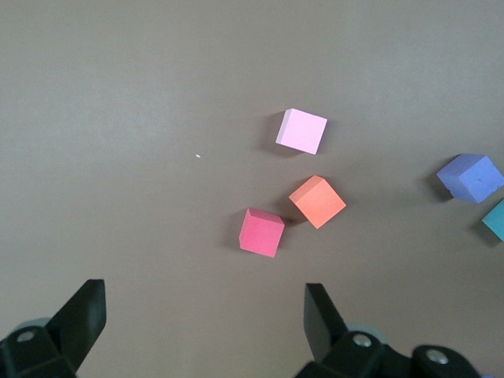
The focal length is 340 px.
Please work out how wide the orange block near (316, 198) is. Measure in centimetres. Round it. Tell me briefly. The estimated width of the orange block near (316, 198) is 6 centimetres.
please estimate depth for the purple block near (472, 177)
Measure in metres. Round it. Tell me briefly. The purple block near (472, 177) has a depth from the camera of 0.55 metres.
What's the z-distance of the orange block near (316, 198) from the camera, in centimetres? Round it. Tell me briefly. From the lens, the orange block near (316, 198) is about 56 centimetres away.
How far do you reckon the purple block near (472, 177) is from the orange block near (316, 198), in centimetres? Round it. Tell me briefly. The distance from the purple block near (472, 177) to the orange block near (316, 198) is 26 centimetres.
